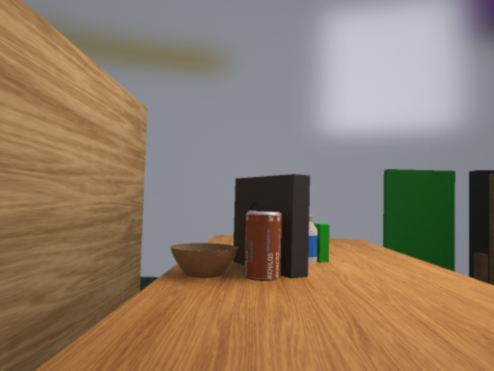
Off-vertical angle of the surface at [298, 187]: 0 degrees
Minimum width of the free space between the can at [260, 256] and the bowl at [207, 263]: 1.4 cm
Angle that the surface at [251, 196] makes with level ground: 90 degrees
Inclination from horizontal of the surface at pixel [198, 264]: 58 degrees
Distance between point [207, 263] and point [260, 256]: 9.3 cm
